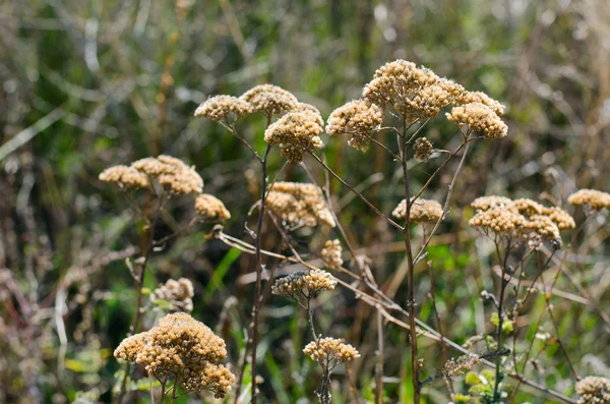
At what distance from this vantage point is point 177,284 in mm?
2768

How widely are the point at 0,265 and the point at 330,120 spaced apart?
299 centimetres

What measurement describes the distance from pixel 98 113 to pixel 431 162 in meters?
2.85

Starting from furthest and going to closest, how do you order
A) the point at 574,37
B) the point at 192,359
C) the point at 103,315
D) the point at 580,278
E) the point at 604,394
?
the point at 574,37 > the point at 580,278 > the point at 103,315 > the point at 604,394 > the point at 192,359

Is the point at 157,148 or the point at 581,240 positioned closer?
the point at 157,148

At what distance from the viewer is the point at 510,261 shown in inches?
206

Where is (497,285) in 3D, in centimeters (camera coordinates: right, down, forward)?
(128, 56, 450)

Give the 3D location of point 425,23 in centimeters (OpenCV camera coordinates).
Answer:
(125, -184, 698)

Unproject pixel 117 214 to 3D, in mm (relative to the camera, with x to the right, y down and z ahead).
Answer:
(-1498, 97, 5395)

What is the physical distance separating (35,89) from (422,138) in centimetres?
497

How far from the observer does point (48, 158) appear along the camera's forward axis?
570 cm

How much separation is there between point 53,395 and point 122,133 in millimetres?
2397

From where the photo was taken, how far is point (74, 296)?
4.87 metres

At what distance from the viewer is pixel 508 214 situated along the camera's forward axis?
2344mm

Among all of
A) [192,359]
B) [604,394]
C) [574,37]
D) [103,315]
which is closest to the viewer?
[192,359]

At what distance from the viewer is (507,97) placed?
5.78 m

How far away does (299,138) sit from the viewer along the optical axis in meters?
2.10

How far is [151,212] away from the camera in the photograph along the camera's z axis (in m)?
4.65

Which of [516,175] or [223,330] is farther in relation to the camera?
[516,175]

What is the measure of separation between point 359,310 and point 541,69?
332 centimetres

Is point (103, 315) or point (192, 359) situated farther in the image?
point (103, 315)

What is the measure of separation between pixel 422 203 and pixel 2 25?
4.86m

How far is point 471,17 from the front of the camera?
7.46 meters
